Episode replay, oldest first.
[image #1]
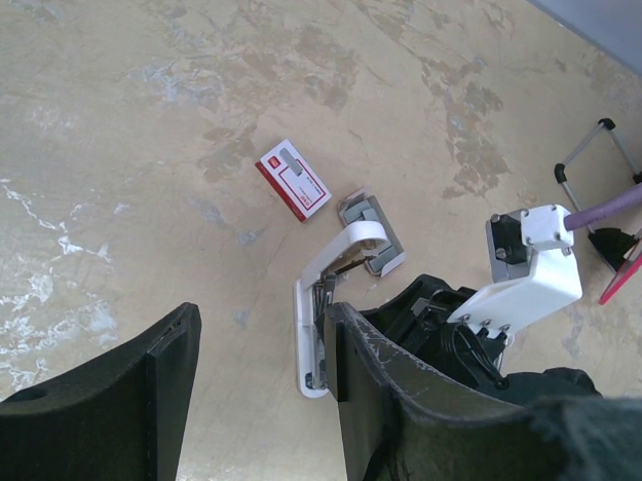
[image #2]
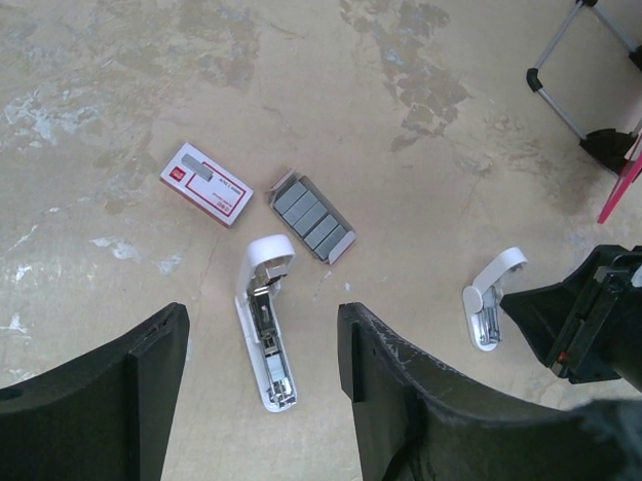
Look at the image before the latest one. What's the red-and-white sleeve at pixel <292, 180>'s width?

About 4.0 cm

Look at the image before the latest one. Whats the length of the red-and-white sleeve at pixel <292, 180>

About 6.9 cm

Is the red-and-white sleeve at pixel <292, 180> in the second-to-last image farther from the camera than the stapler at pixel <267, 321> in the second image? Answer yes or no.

Yes

